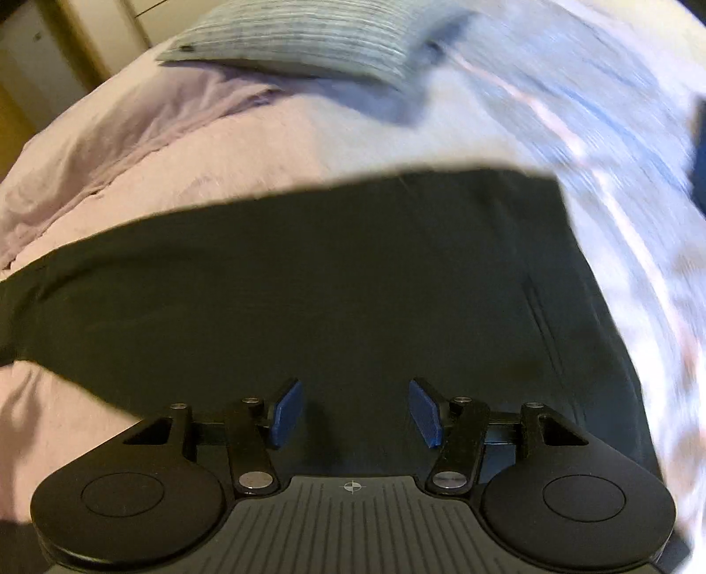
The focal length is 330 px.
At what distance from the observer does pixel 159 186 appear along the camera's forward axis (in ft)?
1.163

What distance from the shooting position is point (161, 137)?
400mm

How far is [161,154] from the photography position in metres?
0.384

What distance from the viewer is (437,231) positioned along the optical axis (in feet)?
0.786

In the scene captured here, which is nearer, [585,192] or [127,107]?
[585,192]

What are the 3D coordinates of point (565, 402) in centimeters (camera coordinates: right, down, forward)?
(13.7, 6.0, 17.2)

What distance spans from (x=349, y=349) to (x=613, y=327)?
0.198m

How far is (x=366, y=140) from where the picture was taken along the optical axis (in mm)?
319

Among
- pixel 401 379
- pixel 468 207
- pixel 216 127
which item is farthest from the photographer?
pixel 216 127

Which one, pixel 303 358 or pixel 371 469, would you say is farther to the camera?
pixel 303 358

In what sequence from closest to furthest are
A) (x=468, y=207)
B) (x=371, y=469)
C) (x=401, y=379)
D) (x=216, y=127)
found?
(x=371, y=469) < (x=401, y=379) < (x=468, y=207) < (x=216, y=127)

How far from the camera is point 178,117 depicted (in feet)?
1.302

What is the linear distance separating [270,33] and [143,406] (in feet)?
1.519

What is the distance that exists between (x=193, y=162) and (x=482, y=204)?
346 millimetres

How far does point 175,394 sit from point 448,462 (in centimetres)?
20.5

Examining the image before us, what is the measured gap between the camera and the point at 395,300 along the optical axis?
0.220 m

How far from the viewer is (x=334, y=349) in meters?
0.211

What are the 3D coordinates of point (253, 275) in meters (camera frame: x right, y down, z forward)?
(-0.078, -0.026, 0.248)

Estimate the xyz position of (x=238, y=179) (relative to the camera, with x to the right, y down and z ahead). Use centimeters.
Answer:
(-12.6, -14.2, 32.6)

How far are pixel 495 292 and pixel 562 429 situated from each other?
151 mm

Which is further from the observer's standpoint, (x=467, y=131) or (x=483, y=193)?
(x=467, y=131)

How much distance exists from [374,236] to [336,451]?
0.158 m

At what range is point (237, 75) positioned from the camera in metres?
0.376
